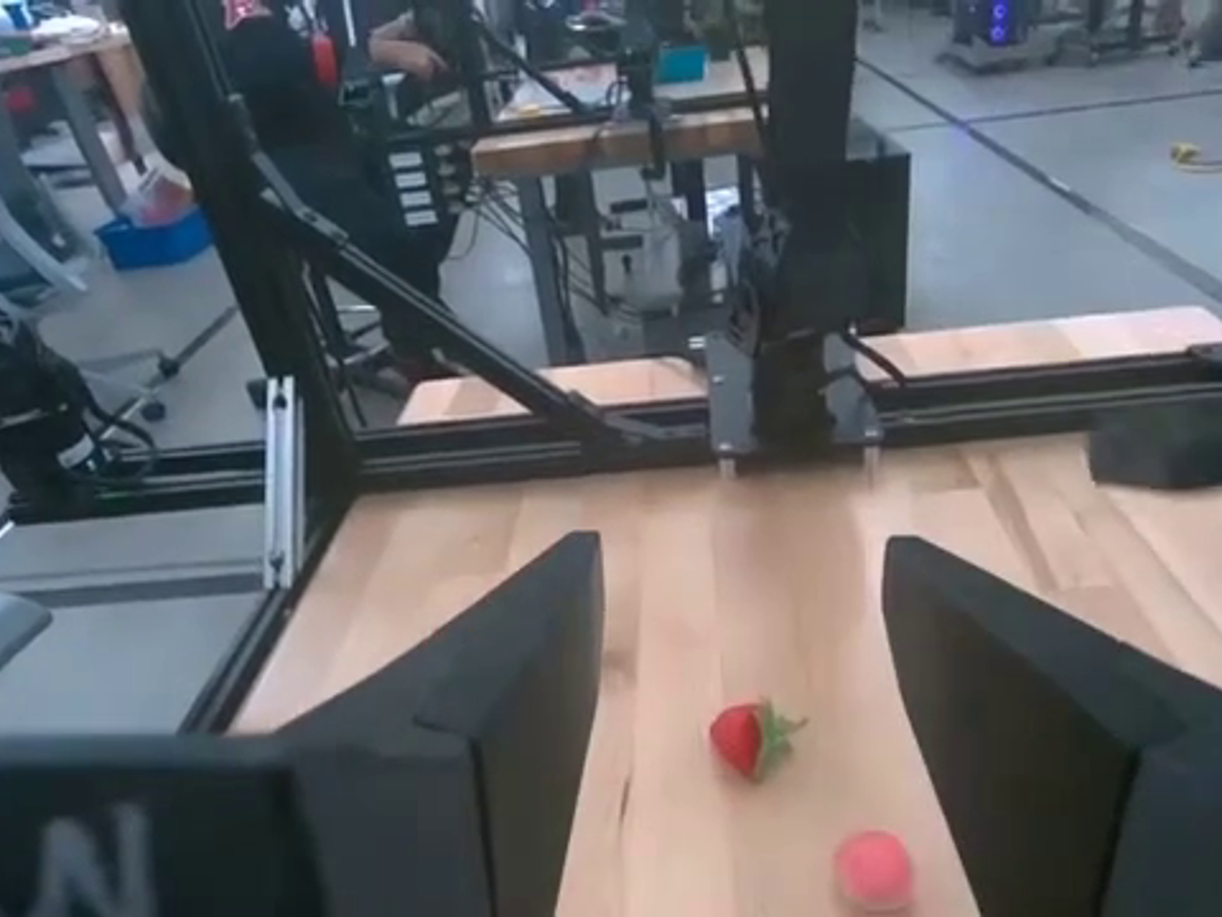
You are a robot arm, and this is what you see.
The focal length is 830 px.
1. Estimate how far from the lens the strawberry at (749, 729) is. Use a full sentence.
The z-distance from the camera to the strawberry at (749, 729) is 395 mm.
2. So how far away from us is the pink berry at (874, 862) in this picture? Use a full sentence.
The z-distance from the camera to the pink berry at (874, 862) is 334 mm.
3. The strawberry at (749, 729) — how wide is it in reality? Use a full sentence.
The estimated width of the strawberry at (749, 729) is 40 mm.
